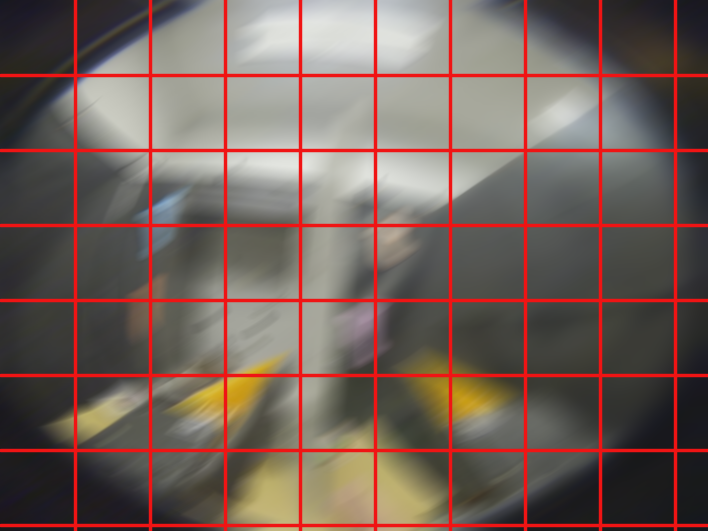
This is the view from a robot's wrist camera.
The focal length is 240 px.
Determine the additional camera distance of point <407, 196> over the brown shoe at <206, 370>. 95.0 centimeters
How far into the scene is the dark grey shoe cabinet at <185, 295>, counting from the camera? 59.8 centimeters
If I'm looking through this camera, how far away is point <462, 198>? 120.3 centimeters
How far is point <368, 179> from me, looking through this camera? 142.3 centimeters
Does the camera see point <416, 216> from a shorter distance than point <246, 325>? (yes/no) no
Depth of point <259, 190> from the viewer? 59.2 centimeters
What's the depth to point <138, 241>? 87.0 centimeters
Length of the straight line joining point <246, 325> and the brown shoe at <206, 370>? 26.6 centimeters
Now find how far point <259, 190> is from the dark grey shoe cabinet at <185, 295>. 42.1 centimeters
